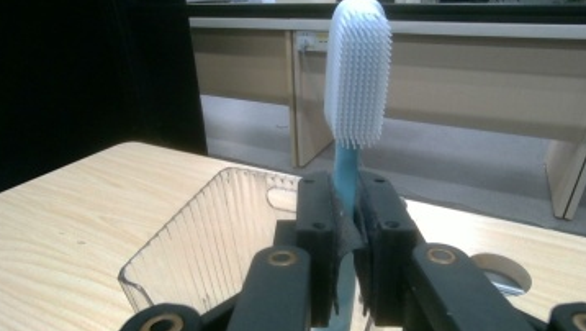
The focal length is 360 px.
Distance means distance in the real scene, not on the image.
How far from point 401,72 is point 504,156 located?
0.89 metres

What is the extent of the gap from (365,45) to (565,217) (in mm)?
1610

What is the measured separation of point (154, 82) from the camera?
4.358 feet

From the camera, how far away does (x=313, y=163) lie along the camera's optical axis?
1816 mm

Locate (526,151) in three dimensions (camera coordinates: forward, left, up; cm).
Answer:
(181.9, -123.4, 7.4)

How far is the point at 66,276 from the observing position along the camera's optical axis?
1.009ft

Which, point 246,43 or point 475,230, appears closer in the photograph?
point 475,230

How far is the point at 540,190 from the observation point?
1.49m

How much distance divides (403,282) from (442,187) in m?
1.62

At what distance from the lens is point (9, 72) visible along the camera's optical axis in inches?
43.36

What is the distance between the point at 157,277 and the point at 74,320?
0.482ft

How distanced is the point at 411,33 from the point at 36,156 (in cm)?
133.5

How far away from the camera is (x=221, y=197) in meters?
0.21

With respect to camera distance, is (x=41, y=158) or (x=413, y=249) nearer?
(x=413, y=249)

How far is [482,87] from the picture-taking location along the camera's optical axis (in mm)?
1202

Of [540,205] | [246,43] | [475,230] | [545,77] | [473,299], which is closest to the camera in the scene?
[473,299]

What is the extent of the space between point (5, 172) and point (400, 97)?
135.0 centimetres

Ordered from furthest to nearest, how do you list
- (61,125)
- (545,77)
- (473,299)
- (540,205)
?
(540,205) > (61,125) > (545,77) > (473,299)

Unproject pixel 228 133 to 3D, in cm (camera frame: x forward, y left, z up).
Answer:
(227.6, 40.4, 20.0)

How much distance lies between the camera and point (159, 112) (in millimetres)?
1377

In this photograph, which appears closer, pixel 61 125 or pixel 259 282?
pixel 259 282

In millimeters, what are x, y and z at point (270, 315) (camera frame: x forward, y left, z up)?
(55, 3, -23)

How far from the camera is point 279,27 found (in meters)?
1.49
